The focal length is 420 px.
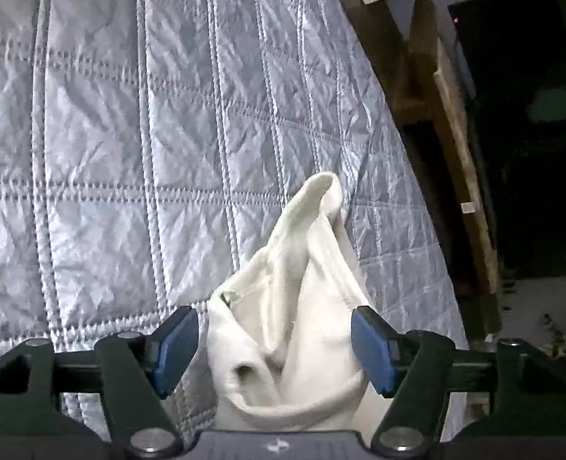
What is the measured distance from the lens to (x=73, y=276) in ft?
0.483

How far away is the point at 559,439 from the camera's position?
0.174 feet

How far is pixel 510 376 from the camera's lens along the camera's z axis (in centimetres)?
7.8

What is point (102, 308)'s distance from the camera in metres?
0.156

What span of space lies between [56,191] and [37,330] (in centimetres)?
5.2

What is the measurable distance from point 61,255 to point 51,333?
29 millimetres

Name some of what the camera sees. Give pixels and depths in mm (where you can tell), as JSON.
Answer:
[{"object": "quilted silver-grey bedspread", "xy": [53, 116], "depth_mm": 145}, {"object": "wooden stand", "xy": [444, 128]}, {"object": "white garment", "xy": [296, 297]}]

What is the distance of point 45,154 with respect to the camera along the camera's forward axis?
0.464 ft

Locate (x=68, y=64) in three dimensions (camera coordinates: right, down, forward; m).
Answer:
(-0.088, -0.067, 0.150)

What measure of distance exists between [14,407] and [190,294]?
135 mm

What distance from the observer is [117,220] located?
0.167 meters

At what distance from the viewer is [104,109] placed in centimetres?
16.6

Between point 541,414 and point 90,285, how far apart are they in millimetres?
152

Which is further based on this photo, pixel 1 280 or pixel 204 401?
pixel 204 401

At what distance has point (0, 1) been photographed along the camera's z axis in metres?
0.122

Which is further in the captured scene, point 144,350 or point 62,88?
point 62,88

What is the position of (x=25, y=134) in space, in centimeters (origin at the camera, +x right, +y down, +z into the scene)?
(-9.5, -3.5, 13.4)

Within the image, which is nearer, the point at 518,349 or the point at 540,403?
the point at 540,403
